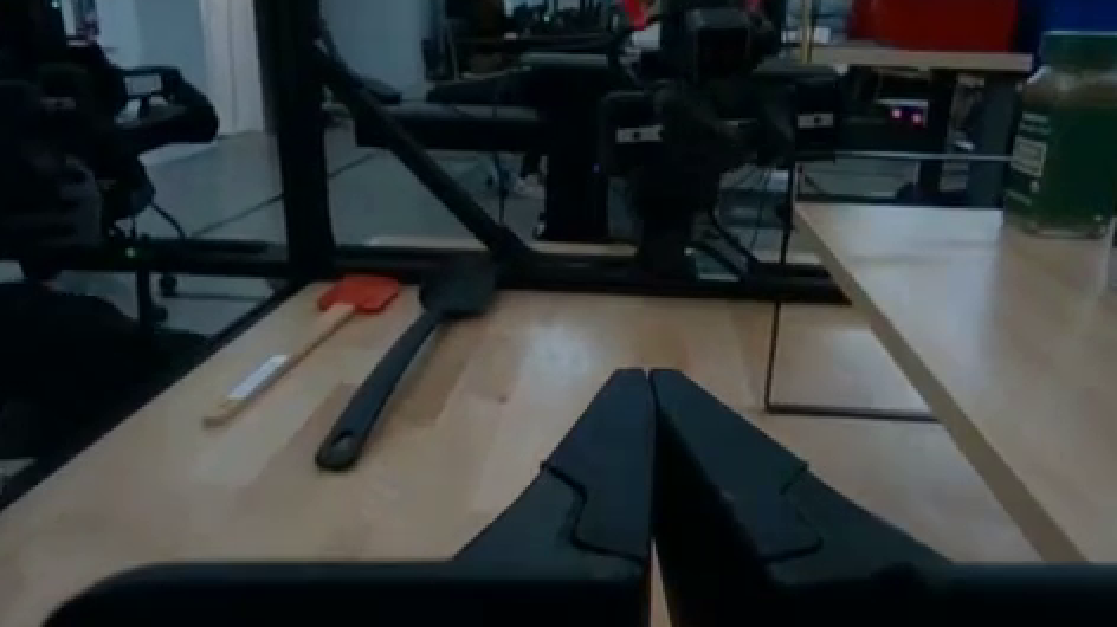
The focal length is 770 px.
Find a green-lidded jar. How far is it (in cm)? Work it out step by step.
Position in the image: (1080, 100)
Endpoints: (1056, 235), (1094, 35)
Span in the image = sqrt((1094 - 1056)^2 + (235 - 35)^2) = 204 px
Real span ≈ 10.4 cm
Depth = focal length * real span / span in the image = 770 * 10.4 / 204 = 39.3 cm
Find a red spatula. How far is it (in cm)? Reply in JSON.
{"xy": [365, 292], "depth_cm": 74.6}
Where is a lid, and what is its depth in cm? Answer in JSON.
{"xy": [1075, 50], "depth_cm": 38.9}
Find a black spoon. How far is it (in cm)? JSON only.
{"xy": [460, 289], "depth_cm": 70.9}
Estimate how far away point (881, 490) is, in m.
0.450
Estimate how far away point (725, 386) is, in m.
0.573
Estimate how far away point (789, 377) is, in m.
0.594
